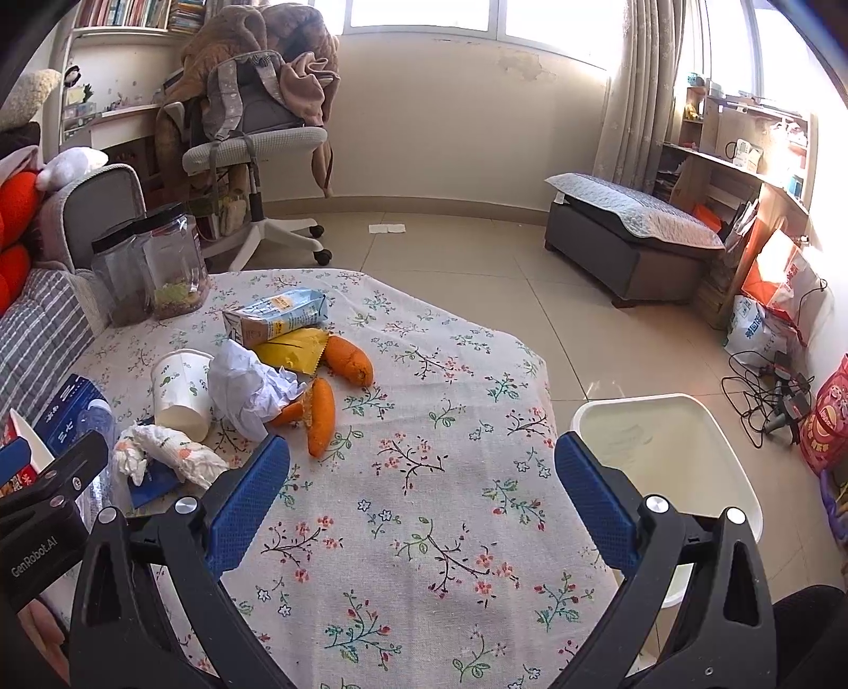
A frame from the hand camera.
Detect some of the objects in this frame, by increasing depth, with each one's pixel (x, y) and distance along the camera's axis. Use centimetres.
white paper cup: [183, 403], 21.3 cm
crumpled white tissue: [250, 393], 22.4 cm
orange carrot: [293, 413], 25.3 cm
orange carrot: [318, 400], 26.3 cm
orange carrot: [344, 358], 31.1 cm
yellow snack wrapper: [300, 350], 31.7 cm
white trash bin: [671, 447], 33.2 cm
clear plastic jar: [176, 277], 37.2 cm
gray storage ottoman: [635, 269], 90.0 cm
gray office chair: [304, 233], 132.0 cm

